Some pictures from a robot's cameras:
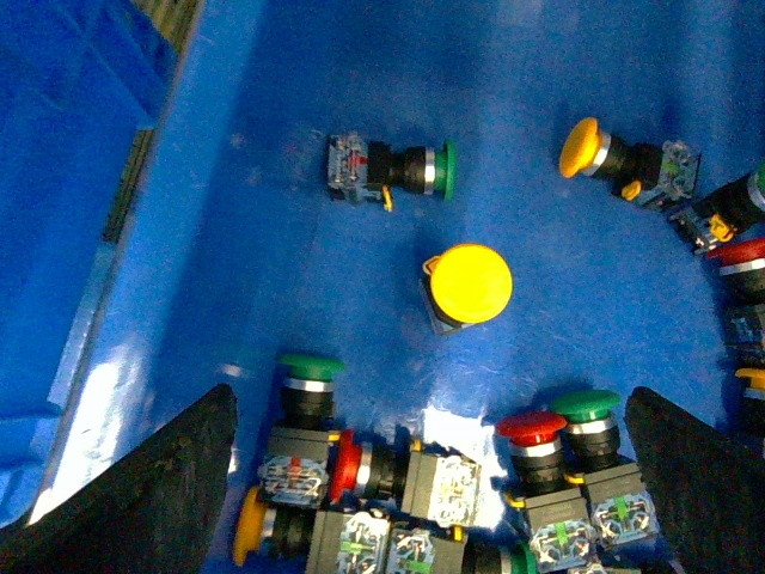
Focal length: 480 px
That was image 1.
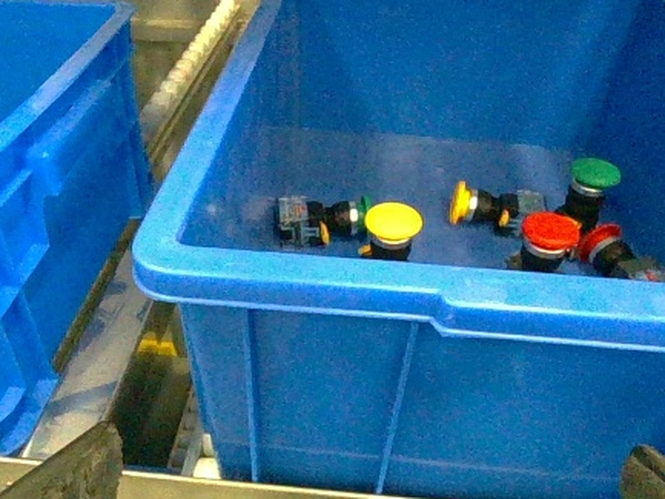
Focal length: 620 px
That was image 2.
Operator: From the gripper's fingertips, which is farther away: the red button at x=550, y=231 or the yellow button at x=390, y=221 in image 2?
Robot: The red button
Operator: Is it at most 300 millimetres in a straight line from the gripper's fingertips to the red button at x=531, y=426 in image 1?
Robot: Yes
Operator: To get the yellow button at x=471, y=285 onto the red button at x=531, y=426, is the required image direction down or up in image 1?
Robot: Down
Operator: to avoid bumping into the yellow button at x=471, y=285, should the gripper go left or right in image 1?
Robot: Left
